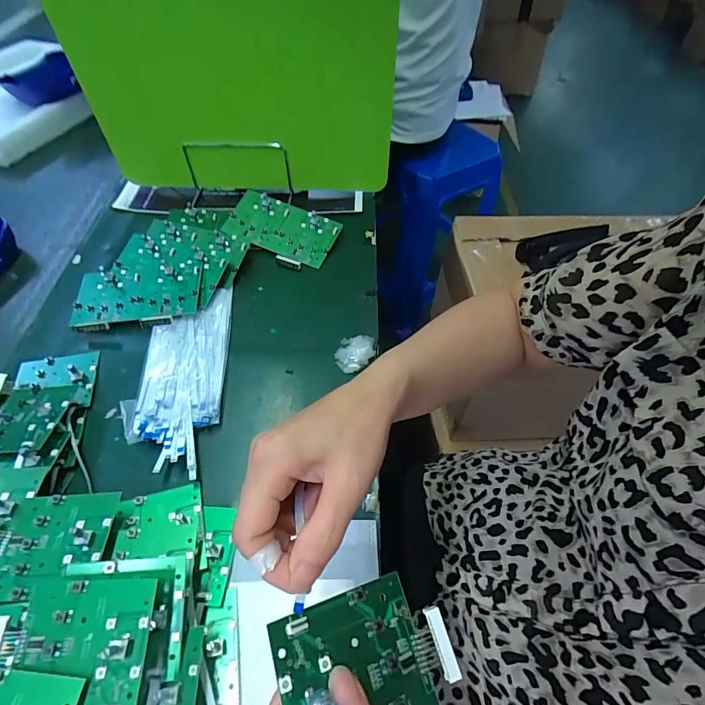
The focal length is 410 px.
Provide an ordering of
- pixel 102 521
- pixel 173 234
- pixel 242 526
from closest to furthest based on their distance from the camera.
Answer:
pixel 242 526, pixel 102 521, pixel 173 234

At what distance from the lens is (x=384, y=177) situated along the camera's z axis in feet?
1.951

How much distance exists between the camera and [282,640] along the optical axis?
19.5 centimetres

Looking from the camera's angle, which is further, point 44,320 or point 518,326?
point 44,320

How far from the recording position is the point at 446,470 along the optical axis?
1.586ft

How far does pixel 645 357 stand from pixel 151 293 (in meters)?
0.505

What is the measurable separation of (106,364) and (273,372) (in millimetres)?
190

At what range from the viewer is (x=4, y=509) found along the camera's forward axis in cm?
33.0

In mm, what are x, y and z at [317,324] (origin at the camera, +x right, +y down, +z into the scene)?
(-42, -34, 500)

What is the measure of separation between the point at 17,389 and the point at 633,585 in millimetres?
562

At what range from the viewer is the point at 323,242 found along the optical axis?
56.9 cm

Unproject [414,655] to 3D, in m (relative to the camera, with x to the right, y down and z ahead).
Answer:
(0.033, 0.160, 0.219)

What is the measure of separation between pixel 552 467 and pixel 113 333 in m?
0.512

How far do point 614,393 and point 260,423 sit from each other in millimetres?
310

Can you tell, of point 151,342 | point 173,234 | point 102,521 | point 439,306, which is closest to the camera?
point 102,521

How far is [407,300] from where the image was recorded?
138.1 cm

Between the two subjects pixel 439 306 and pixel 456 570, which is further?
pixel 439 306

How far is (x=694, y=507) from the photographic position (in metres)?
0.204

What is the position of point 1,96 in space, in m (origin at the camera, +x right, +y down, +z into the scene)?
(-0.741, -0.541, 0.876)

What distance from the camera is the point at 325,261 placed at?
0.560 meters

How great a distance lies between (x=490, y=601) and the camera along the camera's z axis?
1.104ft

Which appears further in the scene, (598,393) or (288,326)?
(288,326)

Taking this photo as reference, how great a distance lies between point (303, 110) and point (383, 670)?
443 millimetres
